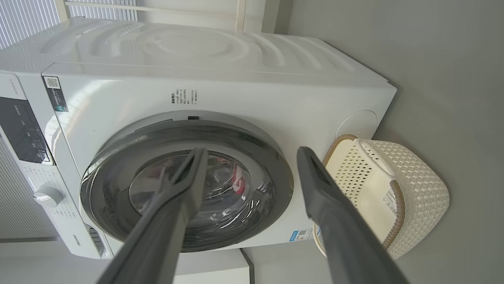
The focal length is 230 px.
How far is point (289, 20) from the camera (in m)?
1.195
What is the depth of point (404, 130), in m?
0.530
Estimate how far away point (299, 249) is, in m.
1.106
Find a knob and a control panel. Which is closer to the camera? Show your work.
Knob: at (48, 196), depth: about 51.5 cm
Control panel: at (18, 130), depth: about 42.3 cm
Depths: 42.3 < 51.5
Answer: control panel
